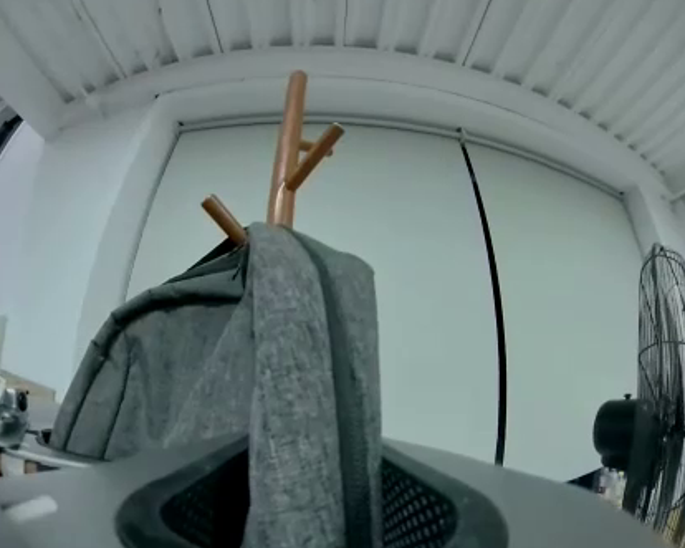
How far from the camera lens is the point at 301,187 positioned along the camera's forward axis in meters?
1.16

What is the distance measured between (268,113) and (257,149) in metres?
0.28

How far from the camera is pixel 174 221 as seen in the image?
1043 millimetres

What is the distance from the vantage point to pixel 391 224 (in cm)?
113.0

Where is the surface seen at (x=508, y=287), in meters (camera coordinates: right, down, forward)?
(0.777, 0.040, 1.082)

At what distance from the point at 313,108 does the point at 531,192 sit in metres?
1.35

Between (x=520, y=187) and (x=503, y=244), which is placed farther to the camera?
(x=520, y=187)

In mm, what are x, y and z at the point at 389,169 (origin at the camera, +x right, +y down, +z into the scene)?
(242, -529, 1257)

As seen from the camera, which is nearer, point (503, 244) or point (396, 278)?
point (396, 278)

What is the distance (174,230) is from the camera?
3.357 feet

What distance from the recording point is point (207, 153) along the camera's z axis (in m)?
1.22

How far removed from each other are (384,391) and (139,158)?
5.145 ft

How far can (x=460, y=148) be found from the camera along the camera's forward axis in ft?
4.58

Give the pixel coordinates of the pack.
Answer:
(293, 393)

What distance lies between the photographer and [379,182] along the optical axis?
121.5cm

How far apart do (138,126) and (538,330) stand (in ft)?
7.53

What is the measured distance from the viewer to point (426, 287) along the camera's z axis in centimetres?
103.2

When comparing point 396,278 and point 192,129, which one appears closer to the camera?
point 396,278
